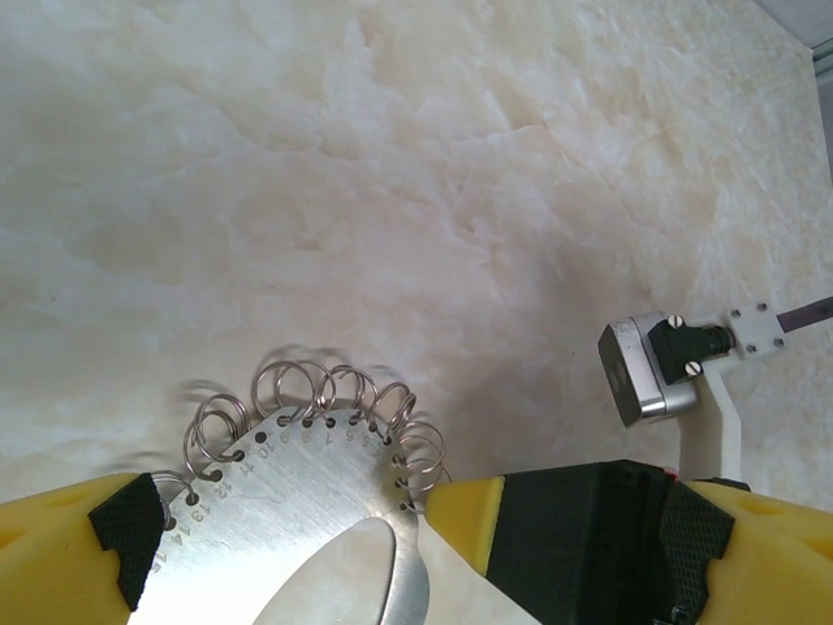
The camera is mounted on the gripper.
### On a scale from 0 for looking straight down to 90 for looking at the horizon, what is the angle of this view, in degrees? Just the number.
35

